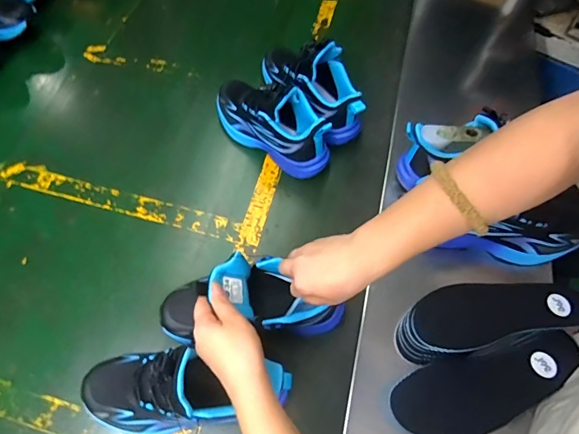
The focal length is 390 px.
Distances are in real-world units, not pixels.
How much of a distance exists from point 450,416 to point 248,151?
47.4 centimetres

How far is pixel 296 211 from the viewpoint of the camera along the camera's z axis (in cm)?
61.3

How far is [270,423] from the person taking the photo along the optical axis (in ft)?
1.008

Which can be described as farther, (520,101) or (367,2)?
(520,101)

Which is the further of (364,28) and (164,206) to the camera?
(364,28)

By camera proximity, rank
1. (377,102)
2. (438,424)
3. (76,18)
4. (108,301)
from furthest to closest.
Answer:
1. (76,18)
2. (377,102)
3. (108,301)
4. (438,424)

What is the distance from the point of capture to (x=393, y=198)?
625 millimetres

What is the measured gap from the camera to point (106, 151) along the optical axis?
2.166 feet

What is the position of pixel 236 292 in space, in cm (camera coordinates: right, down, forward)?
(-6.1, 8.5, 43.2)

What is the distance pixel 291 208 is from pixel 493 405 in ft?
1.168

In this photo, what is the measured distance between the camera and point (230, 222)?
597 mm

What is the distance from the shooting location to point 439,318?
1.628 feet

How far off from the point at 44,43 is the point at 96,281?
58.1cm

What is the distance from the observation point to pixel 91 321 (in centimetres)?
52.3

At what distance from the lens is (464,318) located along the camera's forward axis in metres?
0.498

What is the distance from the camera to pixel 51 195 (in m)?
0.607

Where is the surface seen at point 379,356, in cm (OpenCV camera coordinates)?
(16.7, 26.4, 75.6)

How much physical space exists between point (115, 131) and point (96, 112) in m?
0.061

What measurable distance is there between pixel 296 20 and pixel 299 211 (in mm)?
506

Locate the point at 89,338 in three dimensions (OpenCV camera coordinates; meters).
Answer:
(-0.273, 0.164, 0.510)

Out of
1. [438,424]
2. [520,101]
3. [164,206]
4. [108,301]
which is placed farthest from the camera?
[520,101]

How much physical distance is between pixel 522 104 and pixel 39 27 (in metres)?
1.302

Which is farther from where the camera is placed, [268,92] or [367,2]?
[367,2]
